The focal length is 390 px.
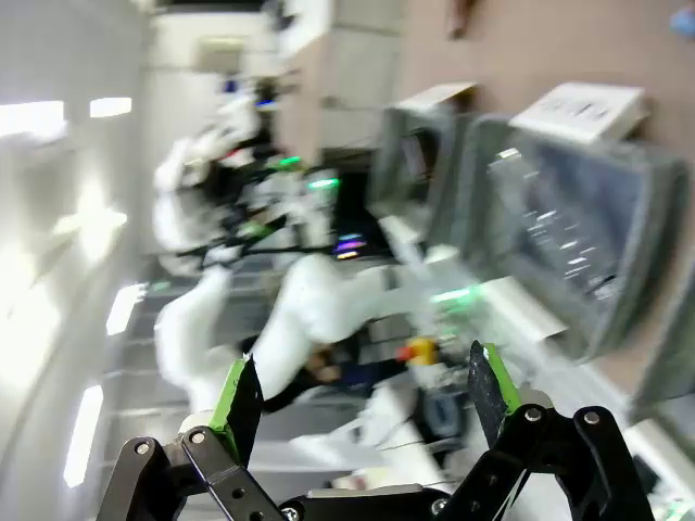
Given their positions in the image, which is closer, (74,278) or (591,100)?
(591,100)

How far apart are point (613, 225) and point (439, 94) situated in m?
0.404

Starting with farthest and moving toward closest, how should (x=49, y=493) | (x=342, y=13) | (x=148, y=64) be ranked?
(x=148, y=64), (x=342, y=13), (x=49, y=493)

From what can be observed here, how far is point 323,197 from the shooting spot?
75.03 inches

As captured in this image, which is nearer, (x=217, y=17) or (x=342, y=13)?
(x=342, y=13)

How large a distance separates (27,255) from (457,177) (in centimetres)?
248.6

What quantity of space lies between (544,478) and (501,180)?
58.6 centimetres

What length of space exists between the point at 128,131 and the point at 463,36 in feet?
14.245

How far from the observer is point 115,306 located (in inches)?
142.13

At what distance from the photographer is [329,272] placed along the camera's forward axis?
841 millimetres

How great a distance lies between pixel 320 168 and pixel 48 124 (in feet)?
6.495

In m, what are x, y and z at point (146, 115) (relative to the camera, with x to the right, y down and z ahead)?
(-2.506, -1.897, 4.269)

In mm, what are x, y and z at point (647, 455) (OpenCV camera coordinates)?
(262, 164, 245)

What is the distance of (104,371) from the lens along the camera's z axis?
3.167 meters

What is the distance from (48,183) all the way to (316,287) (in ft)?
7.990

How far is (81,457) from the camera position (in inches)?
90.96

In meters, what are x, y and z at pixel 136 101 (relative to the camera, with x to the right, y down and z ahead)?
(-2.493, -1.966, 3.956)

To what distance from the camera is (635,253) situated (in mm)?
281

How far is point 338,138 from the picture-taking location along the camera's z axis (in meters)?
2.013

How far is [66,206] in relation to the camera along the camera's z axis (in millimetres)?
2446

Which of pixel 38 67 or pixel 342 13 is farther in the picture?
pixel 342 13

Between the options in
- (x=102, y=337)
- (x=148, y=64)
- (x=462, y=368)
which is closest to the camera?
(x=462, y=368)

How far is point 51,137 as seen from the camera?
2.092 m
